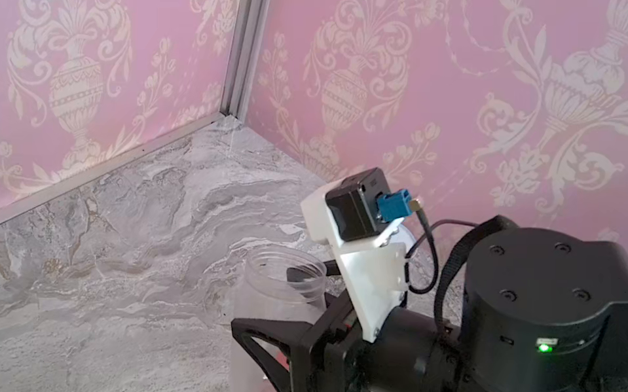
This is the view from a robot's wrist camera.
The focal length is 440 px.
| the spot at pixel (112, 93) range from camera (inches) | 24.1 |
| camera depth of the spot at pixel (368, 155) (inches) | 30.6 |
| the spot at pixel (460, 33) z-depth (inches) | 25.1 |
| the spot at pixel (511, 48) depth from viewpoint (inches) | 24.1 |
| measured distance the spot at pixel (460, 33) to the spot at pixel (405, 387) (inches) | 19.6 |
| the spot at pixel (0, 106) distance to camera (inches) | 18.8 |
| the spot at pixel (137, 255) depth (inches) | 21.1 |
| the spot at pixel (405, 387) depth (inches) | 10.6 |
